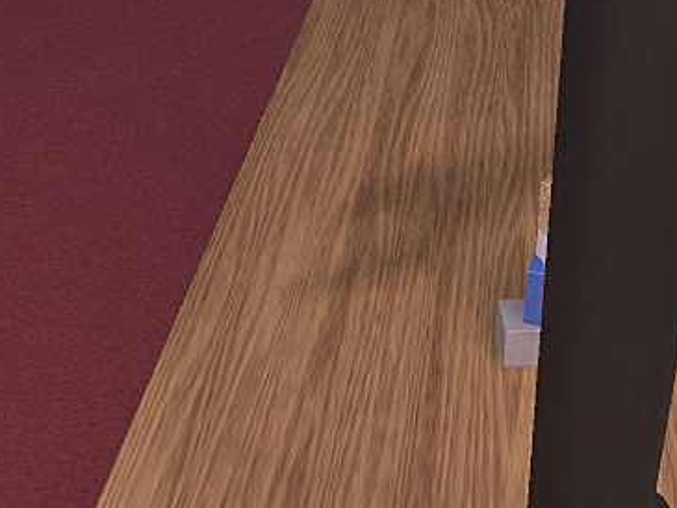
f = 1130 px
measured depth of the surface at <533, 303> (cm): 85
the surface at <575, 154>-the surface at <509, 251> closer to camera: surface at <575, 154>
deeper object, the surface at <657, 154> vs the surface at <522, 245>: surface at <522, 245>
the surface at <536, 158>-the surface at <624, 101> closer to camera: surface at <624, 101>
